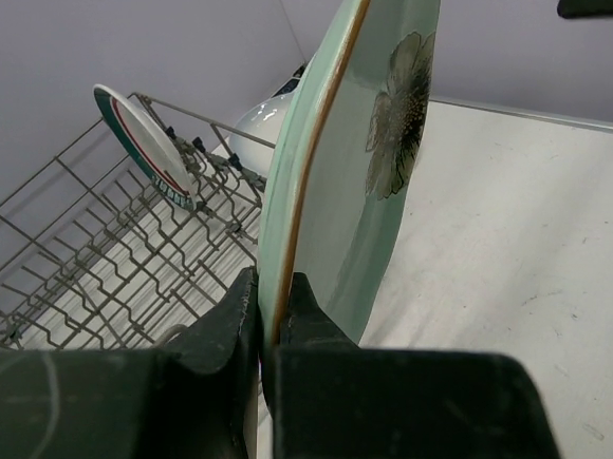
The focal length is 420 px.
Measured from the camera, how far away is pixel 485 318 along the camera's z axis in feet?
1.297

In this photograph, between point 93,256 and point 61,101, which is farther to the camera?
point 93,256

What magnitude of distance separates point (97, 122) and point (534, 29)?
0.590m

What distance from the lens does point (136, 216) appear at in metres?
0.661

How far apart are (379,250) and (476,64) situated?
1.464ft

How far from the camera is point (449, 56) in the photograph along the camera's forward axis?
0.597 m

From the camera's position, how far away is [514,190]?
469mm

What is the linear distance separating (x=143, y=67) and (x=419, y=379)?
0.689m

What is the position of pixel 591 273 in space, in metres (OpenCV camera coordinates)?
(0.261, 0.041, 0.386)

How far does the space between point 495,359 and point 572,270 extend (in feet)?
1.411

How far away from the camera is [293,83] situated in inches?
31.13

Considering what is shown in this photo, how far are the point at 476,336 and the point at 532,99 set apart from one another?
13.96 inches

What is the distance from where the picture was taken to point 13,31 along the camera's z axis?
496 mm

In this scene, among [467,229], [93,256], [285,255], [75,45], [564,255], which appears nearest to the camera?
[285,255]

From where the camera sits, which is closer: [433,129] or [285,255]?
[285,255]

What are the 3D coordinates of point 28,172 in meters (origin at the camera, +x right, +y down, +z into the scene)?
(-0.387, -0.079, 0.559)

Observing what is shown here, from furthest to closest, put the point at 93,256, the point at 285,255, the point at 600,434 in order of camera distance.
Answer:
the point at 93,256 > the point at 600,434 > the point at 285,255

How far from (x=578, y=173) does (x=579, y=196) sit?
3.3cm

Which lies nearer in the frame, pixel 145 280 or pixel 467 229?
pixel 467 229

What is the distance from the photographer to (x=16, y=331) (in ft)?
1.879

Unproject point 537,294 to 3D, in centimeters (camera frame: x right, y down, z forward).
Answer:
(21.5, 6.1, 39.1)

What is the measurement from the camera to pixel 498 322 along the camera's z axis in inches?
15.28

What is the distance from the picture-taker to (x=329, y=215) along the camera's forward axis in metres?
0.171
